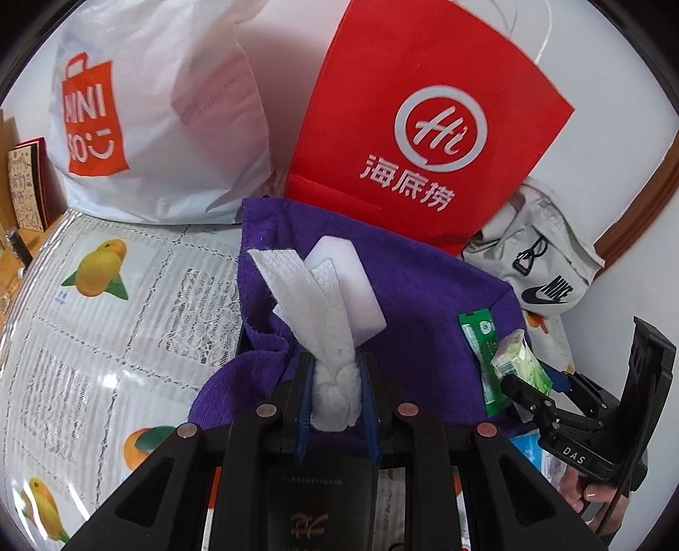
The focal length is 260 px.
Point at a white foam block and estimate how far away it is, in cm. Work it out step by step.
Position in the image: (364, 313)
Edges: (319, 239), (377, 333)
Size in pixels = √((377 − 319)² + (333 − 239)²) = 110 px
True size ≈ 8.2 cm
Distance from the camera = focal length × true size / size in pixels = 260 × 8.2 / 110 = 19.4 cm
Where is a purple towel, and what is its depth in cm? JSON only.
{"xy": [423, 285], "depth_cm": 28.8}
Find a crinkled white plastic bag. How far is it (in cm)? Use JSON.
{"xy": [159, 134], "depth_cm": 11.2}
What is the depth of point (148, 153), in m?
0.12
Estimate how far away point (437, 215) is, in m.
0.26
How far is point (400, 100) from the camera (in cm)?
16.3
